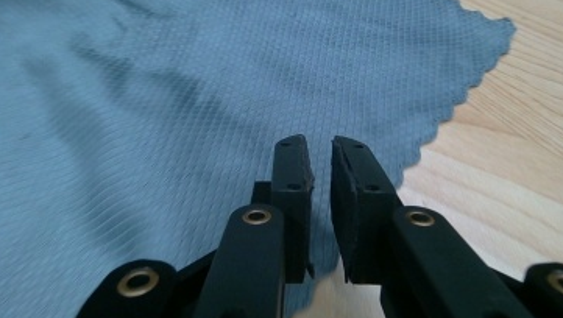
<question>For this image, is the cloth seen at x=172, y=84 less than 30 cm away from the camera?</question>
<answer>yes</answer>
